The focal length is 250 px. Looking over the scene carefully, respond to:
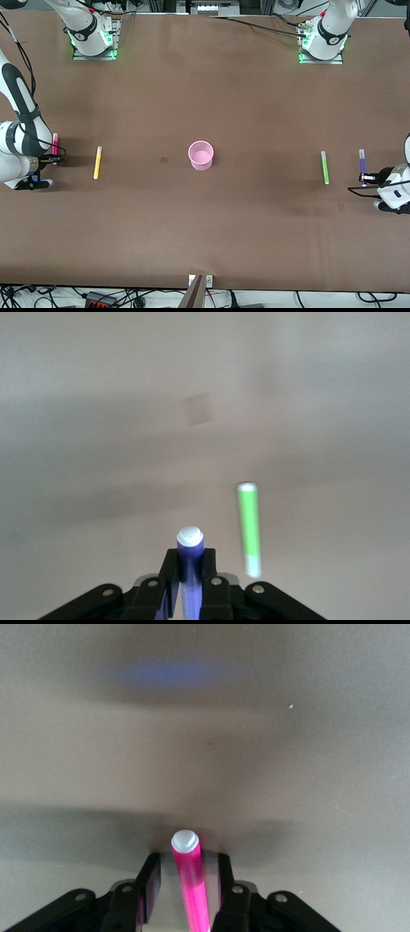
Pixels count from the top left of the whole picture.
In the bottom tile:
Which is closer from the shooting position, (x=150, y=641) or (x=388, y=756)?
(x=150, y=641)

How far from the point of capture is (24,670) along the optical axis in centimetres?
9.9

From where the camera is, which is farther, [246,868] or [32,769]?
[246,868]

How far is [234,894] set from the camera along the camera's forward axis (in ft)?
0.368

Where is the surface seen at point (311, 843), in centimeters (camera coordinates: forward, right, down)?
(15.1, 6.4, 4.0)

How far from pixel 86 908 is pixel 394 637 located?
164 mm

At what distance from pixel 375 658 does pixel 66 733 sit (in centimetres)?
13.5

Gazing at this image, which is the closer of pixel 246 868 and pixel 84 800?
pixel 84 800

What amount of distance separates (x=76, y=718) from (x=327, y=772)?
0.123 metres

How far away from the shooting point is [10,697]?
0.105 meters

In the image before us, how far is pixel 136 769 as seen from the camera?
0.124m

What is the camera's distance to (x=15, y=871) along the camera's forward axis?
6.42 inches

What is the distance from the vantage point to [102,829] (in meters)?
0.144

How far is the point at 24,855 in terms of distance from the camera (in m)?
0.155

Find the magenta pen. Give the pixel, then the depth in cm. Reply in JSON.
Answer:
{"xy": [192, 889], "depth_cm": 14.9}

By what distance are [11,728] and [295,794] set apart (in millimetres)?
141

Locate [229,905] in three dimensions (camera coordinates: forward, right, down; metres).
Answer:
(0.102, 0.010, 0.053)

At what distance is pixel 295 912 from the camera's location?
0.326 ft
